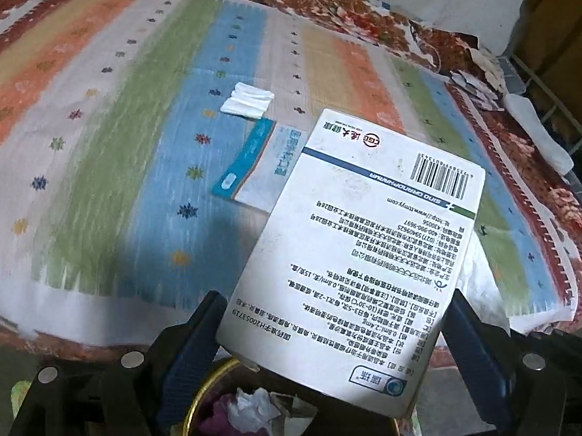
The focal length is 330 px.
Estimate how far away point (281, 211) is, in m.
0.114
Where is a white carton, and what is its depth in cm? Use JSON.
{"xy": [341, 298], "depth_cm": 10.3}
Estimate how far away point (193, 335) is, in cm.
8.5
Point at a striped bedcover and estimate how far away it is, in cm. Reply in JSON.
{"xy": [66, 154], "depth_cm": 28.3}
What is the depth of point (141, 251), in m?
0.270
